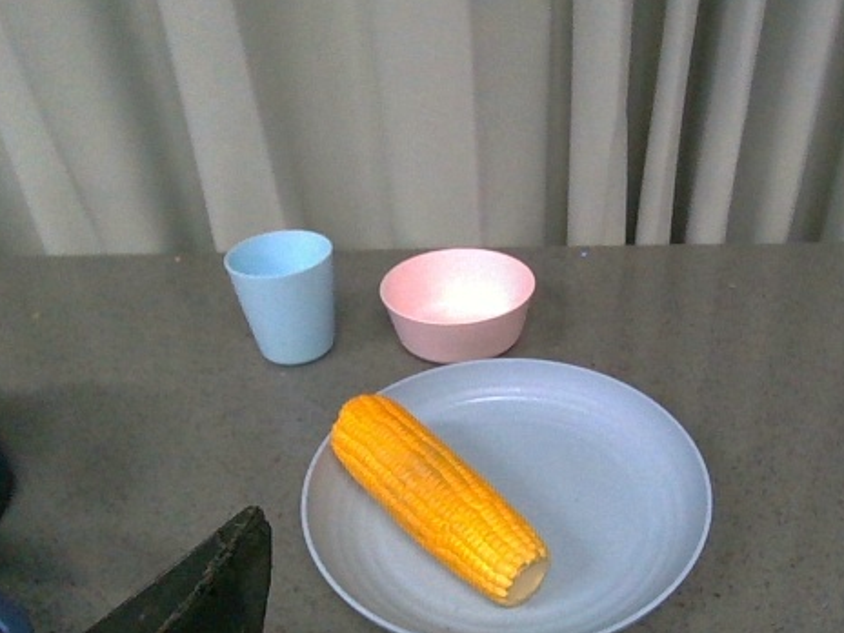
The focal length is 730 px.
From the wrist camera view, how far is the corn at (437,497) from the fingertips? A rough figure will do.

28cm

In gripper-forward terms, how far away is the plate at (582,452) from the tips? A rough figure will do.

29cm

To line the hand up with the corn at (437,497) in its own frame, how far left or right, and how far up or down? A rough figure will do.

5cm to the left, 18cm down

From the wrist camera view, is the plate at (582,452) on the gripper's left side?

No

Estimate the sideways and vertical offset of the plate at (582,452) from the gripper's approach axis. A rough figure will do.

4cm to the right, 21cm down

